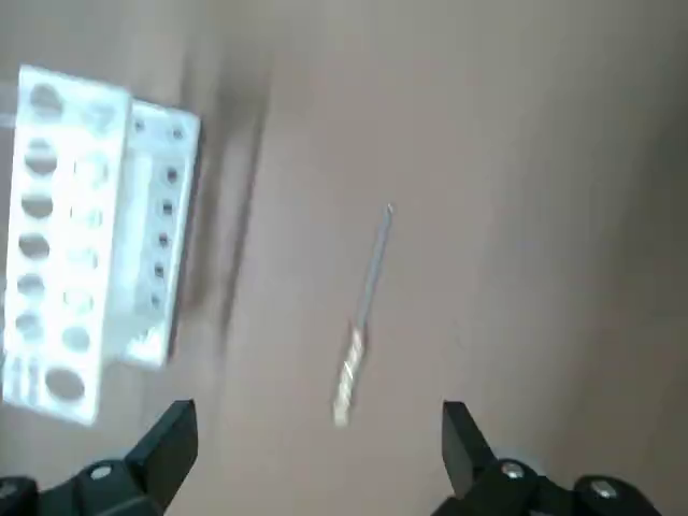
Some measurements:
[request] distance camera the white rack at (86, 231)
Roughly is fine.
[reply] 26 cm
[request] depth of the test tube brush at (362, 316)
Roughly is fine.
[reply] 35 cm
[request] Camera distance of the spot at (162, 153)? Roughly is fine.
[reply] 30 cm
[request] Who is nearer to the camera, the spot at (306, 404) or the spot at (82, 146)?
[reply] the spot at (82, 146)
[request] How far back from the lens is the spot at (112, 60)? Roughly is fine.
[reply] 33 cm
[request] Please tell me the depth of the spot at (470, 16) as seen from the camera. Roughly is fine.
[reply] 30 cm
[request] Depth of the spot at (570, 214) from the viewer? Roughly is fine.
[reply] 32 cm
